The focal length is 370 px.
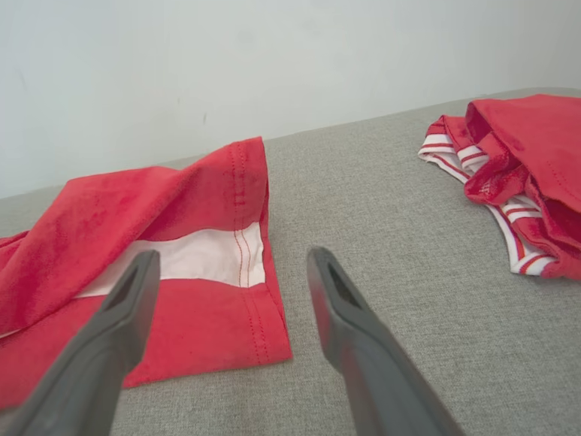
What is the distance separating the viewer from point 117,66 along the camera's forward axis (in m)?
0.565

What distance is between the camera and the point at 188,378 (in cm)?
19.4

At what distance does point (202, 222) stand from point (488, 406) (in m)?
0.175

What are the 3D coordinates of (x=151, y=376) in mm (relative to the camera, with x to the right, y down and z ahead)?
(-77, 89, 191)

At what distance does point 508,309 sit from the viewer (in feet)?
0.678

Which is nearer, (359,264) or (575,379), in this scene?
(575,379)

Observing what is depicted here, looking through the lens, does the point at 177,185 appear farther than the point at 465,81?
No

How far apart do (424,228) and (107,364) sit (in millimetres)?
236

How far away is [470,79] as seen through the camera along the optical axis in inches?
24.50

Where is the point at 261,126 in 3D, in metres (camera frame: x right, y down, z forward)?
(-0.051, -0.154, 0.633)

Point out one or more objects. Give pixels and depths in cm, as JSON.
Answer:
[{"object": "garment", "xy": [102, 221], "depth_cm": 21.8}]

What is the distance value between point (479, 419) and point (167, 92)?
1.937 feet

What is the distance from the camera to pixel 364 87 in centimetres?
61.7

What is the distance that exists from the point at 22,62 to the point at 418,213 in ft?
2.058

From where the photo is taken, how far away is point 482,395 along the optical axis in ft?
0.567

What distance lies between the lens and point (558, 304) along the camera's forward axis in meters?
0.205

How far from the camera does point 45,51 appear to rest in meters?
0.543

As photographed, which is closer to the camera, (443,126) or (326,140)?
(443,126)
